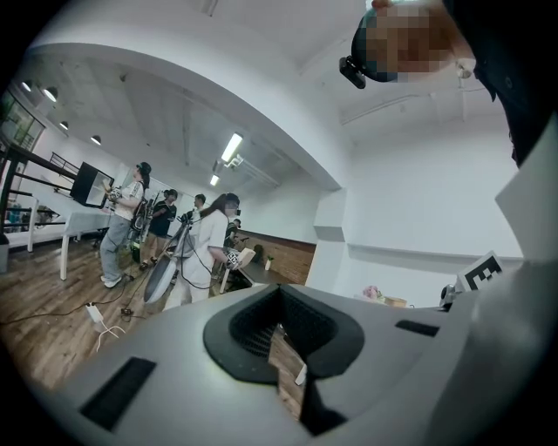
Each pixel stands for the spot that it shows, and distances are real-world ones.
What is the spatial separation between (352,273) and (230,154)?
3.244m

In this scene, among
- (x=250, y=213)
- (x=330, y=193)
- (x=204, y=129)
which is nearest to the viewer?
(x=330, y=193)

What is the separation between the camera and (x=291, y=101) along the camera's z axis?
1067 mm

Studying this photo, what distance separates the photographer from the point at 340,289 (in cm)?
132.2

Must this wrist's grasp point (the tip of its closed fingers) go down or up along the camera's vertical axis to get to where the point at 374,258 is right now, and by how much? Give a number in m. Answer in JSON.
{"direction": "down", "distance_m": 0.349}

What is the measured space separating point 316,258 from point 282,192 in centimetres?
202.4

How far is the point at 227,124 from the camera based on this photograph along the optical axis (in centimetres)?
237.7

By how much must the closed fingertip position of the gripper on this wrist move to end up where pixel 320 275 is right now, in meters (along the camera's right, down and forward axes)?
(0.519, 0.621, 1.390)

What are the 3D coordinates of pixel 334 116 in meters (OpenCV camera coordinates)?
(0.816, -1.508, 1.502)

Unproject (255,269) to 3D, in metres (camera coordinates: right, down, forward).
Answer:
(-0.386, 0.837, 2.155)

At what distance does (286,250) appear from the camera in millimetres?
2447

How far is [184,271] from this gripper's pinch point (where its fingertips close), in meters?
1.153

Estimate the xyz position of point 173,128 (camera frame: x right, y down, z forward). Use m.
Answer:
(-2.968, -2.661, 2.701)

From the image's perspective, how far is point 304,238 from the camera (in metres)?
2.071

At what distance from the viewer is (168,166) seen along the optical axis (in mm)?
4359

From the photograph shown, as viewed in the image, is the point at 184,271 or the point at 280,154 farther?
the point at 280,154

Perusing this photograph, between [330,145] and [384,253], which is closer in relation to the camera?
[384,253]

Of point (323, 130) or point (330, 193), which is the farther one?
point (330, 193)

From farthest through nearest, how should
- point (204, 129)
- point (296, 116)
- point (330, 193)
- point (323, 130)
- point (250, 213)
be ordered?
point (250, 213) → point (204, 129) → point (330, 193) → point (323, 130) → point (296, 116)

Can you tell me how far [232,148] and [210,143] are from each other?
1270 millimetres

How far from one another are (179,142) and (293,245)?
4764 mm

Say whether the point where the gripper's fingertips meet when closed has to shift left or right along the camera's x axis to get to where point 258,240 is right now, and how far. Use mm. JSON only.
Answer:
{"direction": "left", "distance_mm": 518}

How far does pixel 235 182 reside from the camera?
5.008 m

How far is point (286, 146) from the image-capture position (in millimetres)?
1202

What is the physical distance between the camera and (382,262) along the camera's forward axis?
3.656 feet

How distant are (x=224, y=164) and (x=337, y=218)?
3.191 m

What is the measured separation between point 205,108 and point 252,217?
3.122m
